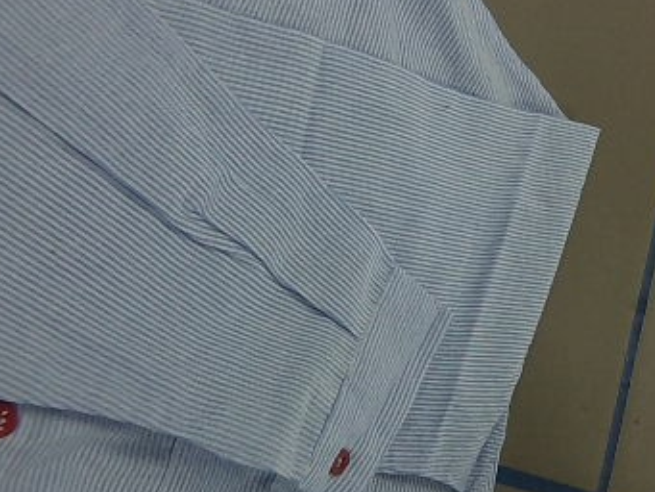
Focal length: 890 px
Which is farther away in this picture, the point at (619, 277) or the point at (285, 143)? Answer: point at (619, 277)
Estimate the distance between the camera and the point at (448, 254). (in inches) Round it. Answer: 18
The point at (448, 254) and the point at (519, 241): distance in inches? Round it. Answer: 2
